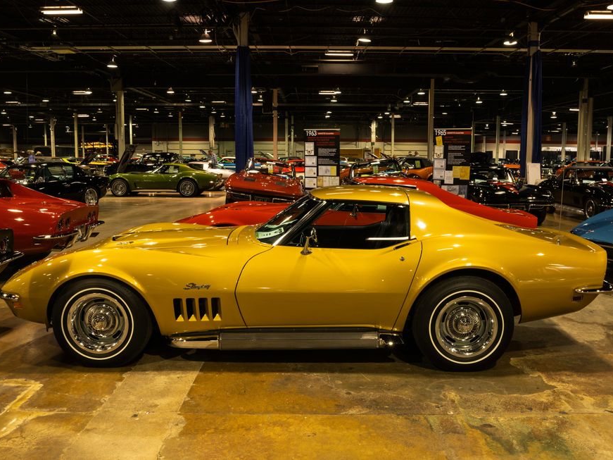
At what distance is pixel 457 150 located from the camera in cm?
1139

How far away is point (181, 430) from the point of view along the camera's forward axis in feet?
9.69

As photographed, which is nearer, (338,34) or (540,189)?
(540,189)

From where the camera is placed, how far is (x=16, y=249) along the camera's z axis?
6.56 metres

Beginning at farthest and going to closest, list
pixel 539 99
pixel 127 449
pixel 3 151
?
pixel 3 151 → pixel 539 99 → pixel 127 449

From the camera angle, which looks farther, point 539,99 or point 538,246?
point 539,99

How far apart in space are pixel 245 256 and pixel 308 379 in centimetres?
99

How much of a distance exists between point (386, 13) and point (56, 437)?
15129mm

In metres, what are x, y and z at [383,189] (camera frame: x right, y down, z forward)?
(0.64, -0.34, 4.19)

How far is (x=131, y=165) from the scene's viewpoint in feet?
67.3

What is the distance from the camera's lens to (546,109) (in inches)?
1477

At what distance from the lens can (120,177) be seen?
20221mm

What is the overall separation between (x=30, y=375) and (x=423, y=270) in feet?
9.72

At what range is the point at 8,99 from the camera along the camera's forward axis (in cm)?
3581

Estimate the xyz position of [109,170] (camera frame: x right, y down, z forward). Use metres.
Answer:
(-8.71, -2.64, 22.46)

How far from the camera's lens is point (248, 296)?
361 cm

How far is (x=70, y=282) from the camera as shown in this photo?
3715 mm

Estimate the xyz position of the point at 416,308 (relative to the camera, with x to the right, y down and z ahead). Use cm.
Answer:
(80, 58, 369)

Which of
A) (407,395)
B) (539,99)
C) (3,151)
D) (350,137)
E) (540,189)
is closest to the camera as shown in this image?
(407,395)

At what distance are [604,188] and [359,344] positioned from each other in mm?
11950

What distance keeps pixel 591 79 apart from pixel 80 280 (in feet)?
91.0

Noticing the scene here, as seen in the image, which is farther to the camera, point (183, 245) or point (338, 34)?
point (338, 34)

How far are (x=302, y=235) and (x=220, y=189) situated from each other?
20867 mm
